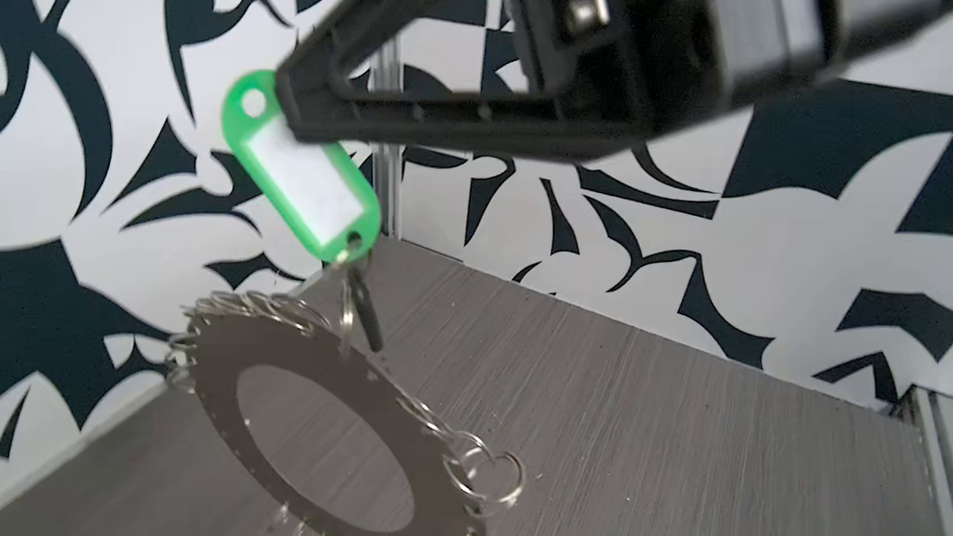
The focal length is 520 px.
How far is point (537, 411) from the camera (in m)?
0.565
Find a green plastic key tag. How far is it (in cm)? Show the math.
Pixel: (312, 182)
Endpoints: (266, 195), (334, 142)
Size in pixels = sqrt((334 - 266)**2 + (195 - 142)**2) = 86 px
Real size ~ 2.1 cm
Depth = focal length * real size / size in pixels = 520 * 2.1 / 86 = 12.7 cm
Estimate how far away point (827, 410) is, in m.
0.576
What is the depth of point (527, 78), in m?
0.128
